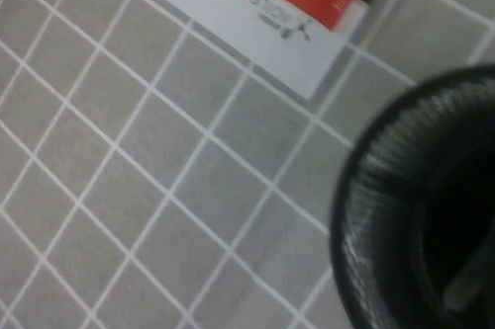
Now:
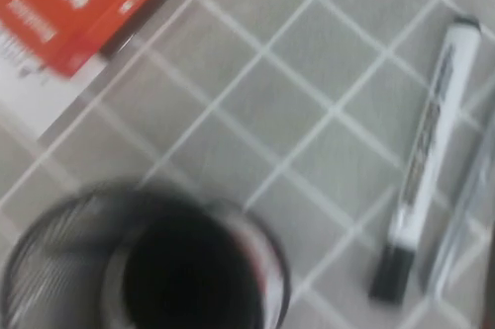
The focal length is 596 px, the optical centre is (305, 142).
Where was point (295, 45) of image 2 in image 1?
out of view
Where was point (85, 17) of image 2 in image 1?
out of view
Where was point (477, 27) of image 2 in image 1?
out of view
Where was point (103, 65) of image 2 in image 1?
[364, 7]
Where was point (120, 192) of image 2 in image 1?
[452, 76]
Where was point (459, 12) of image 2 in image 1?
out of view
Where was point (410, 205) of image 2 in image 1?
out of view
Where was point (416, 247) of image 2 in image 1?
out of view
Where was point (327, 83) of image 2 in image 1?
out of view
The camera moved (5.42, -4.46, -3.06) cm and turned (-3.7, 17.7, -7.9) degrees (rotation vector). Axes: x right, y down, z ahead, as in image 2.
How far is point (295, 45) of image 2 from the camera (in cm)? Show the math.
Match in image 1: out of view, so can't triangulate
Depth ≈ 30.0 cm
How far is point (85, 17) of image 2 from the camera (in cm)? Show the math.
Match in image 1: out of view, so can't triangulate
Depth ≈ 29.3 cm
